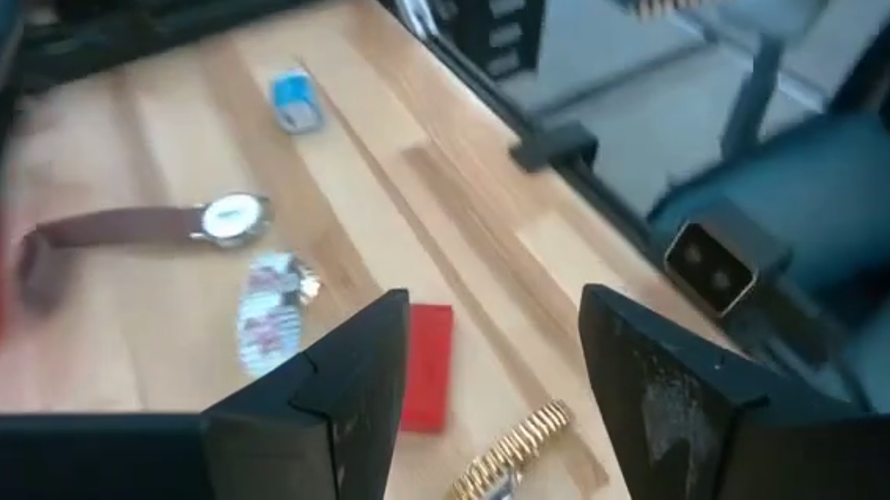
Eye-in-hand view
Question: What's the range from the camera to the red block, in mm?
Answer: Its depth is about 247 millimeters.

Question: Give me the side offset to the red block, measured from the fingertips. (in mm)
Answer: Looks like 23 millimeters left.

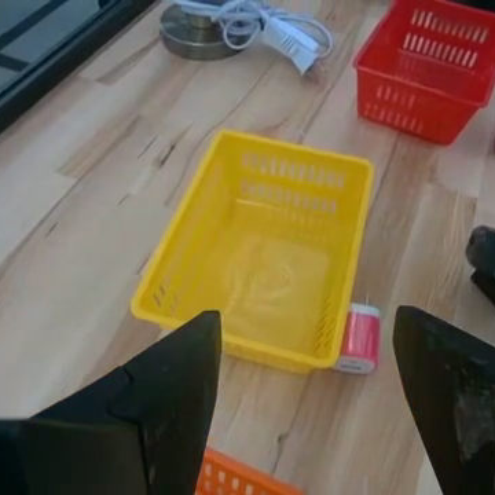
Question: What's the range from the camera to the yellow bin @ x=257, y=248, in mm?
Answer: Its depth is about 330 millimeters.

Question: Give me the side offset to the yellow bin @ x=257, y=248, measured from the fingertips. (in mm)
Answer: Looks like 22 millimeters left.

